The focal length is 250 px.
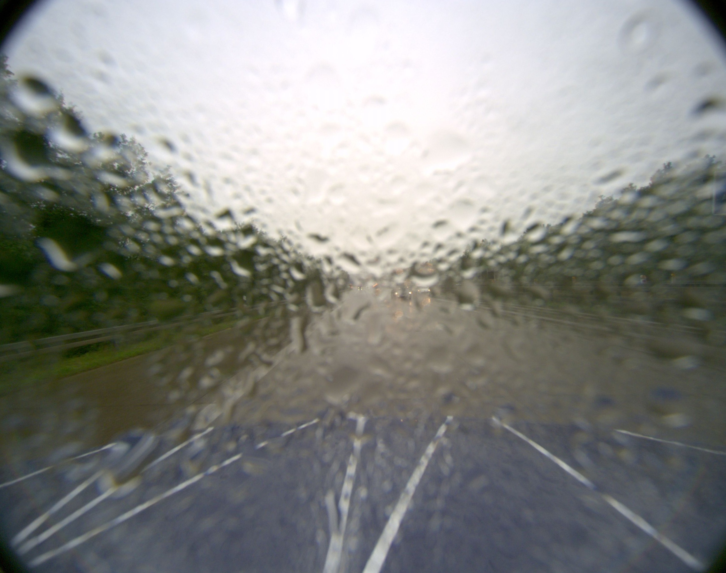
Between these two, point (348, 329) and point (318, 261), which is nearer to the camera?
point (348, 329)

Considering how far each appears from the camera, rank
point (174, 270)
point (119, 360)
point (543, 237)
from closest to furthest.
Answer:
1. point (119, 360)
2. point (174, 270)
3. point (543, 237)

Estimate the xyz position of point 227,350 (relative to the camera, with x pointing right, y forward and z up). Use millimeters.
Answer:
(-3875, 7190, -1714)

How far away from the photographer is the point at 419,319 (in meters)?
11.4

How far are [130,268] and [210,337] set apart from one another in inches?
383

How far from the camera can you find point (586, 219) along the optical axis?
44.2 meters

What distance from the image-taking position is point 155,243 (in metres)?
13.4

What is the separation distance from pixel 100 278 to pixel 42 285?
3.32 m

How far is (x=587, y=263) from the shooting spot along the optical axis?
4048cm

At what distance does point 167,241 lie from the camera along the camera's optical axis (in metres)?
13.7

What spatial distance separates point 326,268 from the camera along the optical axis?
71715 mm

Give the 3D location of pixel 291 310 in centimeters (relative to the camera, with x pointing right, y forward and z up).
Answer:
(-559, 1948, -162)

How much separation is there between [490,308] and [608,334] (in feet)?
23.6

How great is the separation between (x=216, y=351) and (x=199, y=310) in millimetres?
10407

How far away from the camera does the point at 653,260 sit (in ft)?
99.8

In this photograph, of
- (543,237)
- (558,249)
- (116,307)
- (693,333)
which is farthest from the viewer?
(543,237)

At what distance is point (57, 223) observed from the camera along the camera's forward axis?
918cm

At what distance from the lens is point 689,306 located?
28.0ft

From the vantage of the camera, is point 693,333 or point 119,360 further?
point 693,333

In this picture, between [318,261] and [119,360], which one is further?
[318,261]

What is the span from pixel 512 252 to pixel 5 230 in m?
72.6

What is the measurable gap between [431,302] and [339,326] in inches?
452

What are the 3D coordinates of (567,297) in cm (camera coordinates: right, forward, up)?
(1088, 1368, -44)
